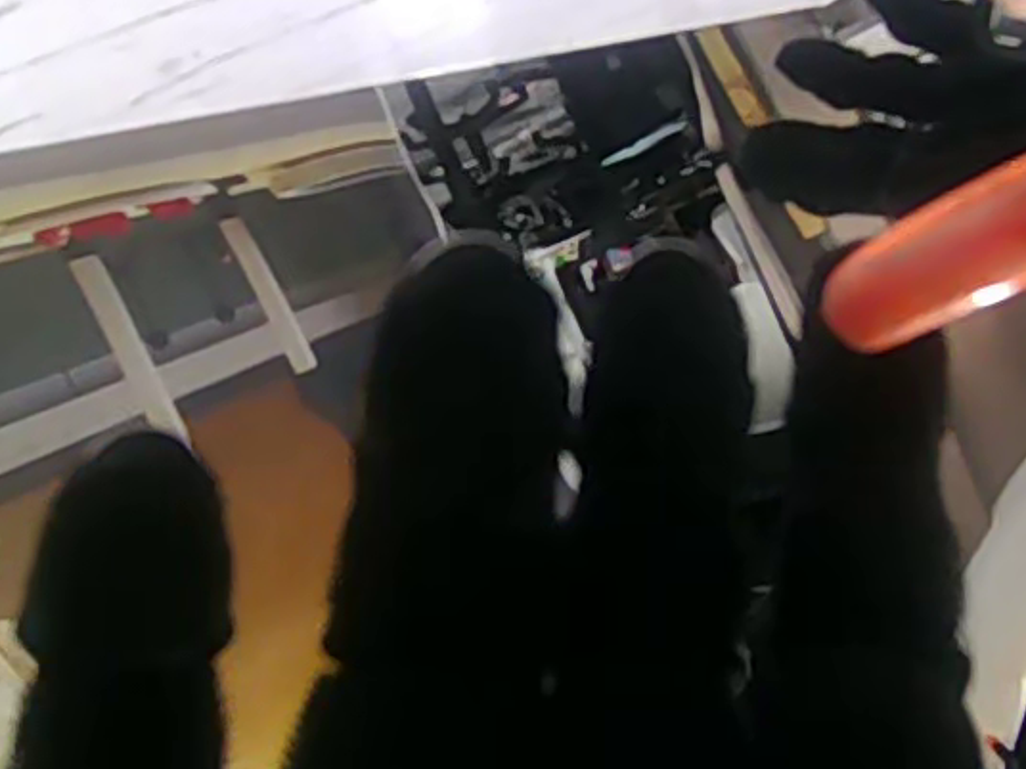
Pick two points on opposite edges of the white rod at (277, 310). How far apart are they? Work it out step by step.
True size ≈ 13.2 cm
Edges: (227, 215), (309, 369)
Apparent size = √((309 − 227)² + (369 − 215)²) = 174 px
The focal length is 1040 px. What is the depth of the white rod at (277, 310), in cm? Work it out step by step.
Distance = focal length × true size ÷ apparent size = 1040 × 13.2 ÷ 174 = 78.9 cm
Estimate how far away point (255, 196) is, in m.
0.814
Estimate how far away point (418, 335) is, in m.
0.105
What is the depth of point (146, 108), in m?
0.367
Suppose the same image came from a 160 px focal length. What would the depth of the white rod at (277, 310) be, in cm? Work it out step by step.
Distance = focal length × true size ÷ apparent size = 160 × 13.2 ÷ 174 = 12.1 cm
